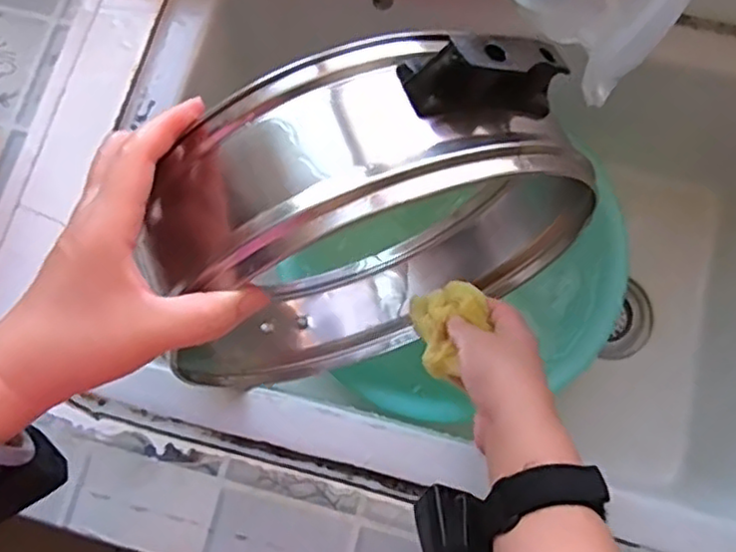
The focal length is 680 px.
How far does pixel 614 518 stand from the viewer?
0.474 m

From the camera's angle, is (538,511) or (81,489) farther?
(81,489)

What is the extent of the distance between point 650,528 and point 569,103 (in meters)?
0.395

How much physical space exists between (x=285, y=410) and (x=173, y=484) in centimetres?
9.3

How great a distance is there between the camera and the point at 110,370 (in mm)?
308

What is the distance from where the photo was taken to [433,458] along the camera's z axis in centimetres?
47.8

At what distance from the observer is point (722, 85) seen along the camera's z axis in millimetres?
575

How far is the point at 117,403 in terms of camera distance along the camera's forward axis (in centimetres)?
49.6

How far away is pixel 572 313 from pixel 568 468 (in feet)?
0.809

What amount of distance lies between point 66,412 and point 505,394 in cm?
31.5

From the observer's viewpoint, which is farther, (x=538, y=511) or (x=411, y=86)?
(x=538, y=511)

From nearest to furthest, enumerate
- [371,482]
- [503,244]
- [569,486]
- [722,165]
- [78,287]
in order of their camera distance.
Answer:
[78,287] → [569,486] → [371,482] → [503,244] → [722,165]

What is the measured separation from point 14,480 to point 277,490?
0.177 m

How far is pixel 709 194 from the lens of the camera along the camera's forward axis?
2.124 feet

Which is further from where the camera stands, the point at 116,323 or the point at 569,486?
the point at 569,486

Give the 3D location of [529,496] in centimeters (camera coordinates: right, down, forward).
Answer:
(8.3, 11.4, 35.4)

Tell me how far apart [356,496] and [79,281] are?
10.13 inches

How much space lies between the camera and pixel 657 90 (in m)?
0.612

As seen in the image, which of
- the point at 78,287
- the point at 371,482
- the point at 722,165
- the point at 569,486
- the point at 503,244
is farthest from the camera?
the point at 722,165

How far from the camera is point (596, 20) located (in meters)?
0.342

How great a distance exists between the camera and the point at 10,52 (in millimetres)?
555

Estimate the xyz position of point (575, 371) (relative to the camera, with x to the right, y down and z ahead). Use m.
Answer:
(0.175, 0.080, 0.575)

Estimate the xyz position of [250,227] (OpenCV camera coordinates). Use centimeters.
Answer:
(-5.3, -2.2, 30.8)
